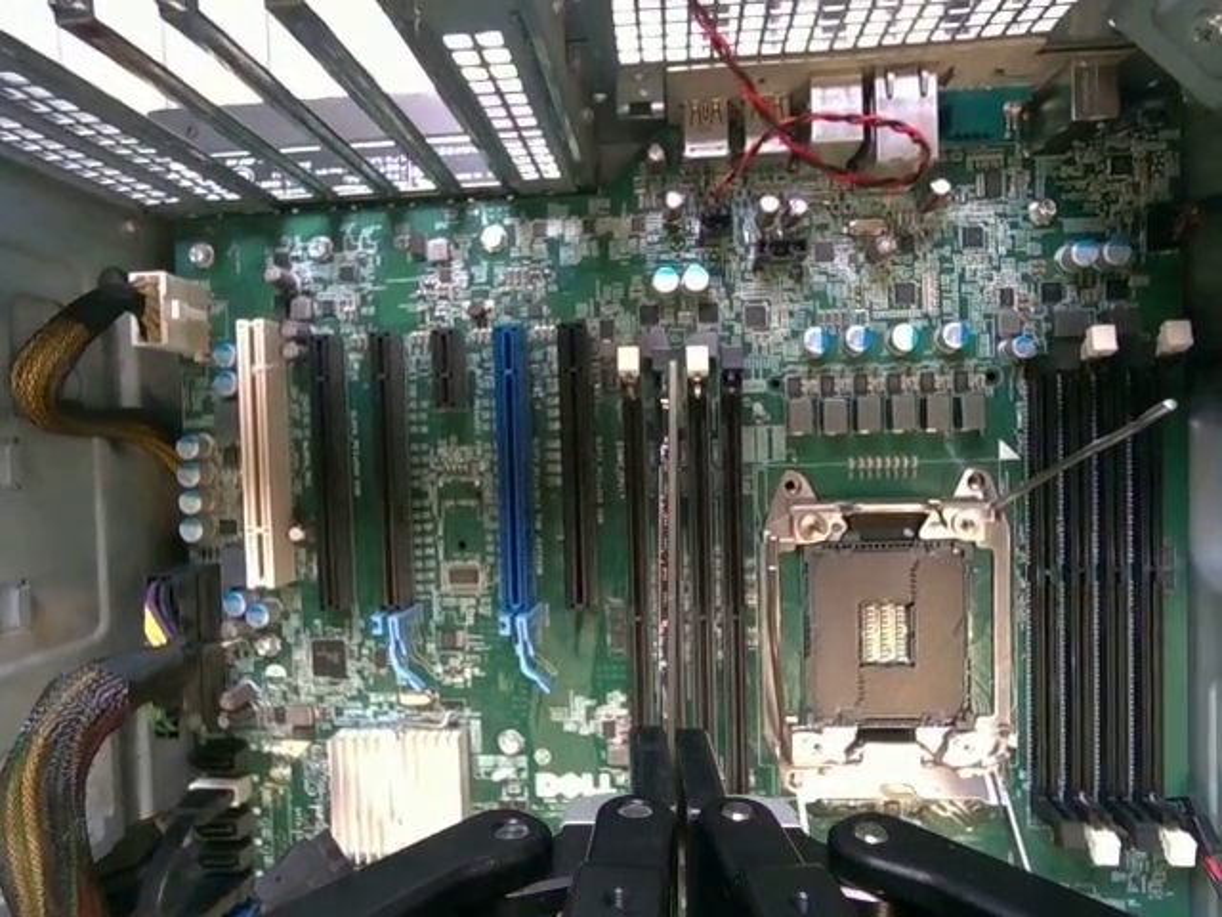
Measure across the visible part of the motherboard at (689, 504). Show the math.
Actual span ≈ 31.6 cm
Opposite edges: (183, 507), (1183, 503)
Span in pixels = √((1183 - 183)² + (507 - 503)²) = 1000 px
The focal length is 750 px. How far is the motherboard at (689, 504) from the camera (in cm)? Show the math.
Distance = focal length · actual span / span in pixels = 750 · 31.6 / 1000 = 23.7 cm
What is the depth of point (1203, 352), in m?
0.220
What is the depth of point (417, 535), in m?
0.249
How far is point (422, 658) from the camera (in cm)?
25.1
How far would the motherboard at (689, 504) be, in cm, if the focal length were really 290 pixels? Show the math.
Distance = focal length · actual span / span in pixels = 290 · 31.6 / 1000 = 9.2 cm
